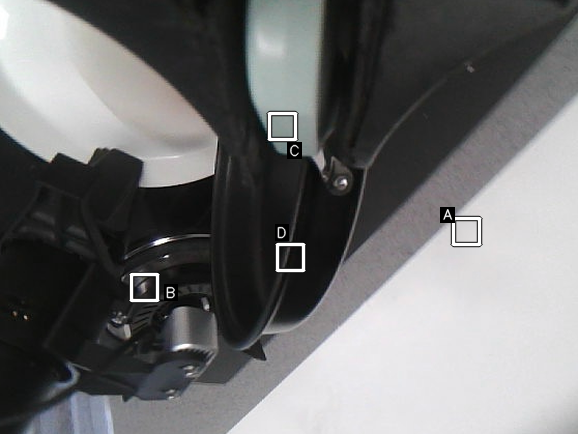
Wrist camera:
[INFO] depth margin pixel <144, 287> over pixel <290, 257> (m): 0.326
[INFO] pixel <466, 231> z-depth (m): 0.607
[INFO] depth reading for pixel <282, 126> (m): 0.097
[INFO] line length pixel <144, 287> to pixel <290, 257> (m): 0.356
